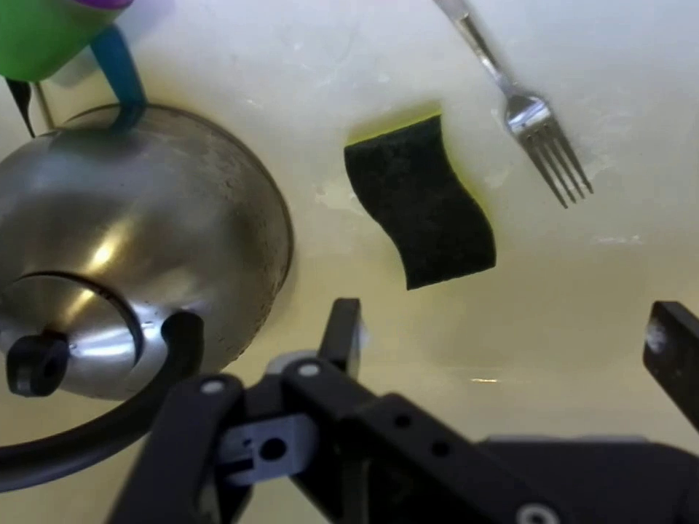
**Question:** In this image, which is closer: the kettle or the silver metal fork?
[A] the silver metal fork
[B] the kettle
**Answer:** B

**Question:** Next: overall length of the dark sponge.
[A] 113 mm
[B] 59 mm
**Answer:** A

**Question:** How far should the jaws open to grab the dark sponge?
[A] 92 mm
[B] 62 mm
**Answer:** B

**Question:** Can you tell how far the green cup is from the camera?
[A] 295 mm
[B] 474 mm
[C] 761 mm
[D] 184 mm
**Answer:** A

